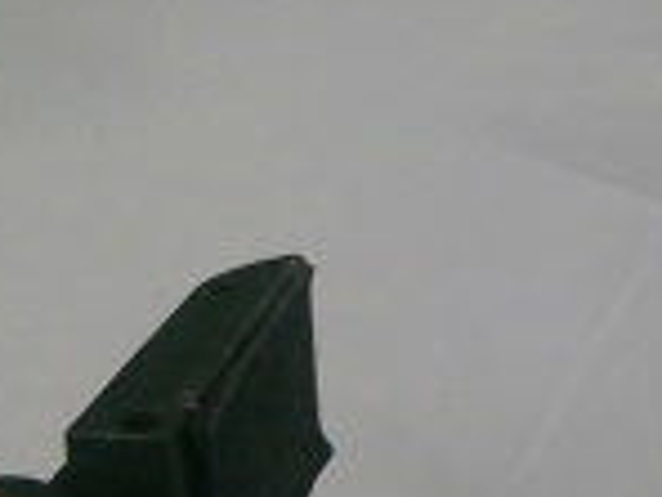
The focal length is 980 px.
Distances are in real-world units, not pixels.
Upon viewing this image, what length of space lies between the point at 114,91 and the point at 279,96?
2.70 inches

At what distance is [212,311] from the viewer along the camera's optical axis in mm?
92

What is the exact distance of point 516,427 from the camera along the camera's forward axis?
19.9 cm

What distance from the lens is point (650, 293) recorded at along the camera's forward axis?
0.218 metres

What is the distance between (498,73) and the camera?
12.35 inches

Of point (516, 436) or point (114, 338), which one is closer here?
point (516, 436)

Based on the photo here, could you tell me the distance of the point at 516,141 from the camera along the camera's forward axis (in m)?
0.281

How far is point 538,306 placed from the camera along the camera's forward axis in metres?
0.225

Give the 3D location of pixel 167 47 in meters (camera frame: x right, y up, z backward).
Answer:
(-0.059, 0.075, -0.391)

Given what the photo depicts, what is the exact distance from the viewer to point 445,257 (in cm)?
24.9

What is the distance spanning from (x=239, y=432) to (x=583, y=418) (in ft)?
0.427

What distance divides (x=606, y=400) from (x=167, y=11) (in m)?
0.283

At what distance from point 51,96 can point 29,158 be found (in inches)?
1.70

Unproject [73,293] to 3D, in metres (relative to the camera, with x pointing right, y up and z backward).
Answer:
(-0.067, -0.013, -0.281)

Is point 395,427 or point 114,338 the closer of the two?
point 395,427

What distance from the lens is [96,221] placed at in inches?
12.09

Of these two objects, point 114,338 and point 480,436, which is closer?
point 480,436

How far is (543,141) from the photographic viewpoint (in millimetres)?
277

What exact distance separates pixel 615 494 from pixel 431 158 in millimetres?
132

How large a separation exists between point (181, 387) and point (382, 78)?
0.263 meters

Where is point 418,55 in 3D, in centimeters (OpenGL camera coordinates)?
(3.1, 6.5, -33.6)
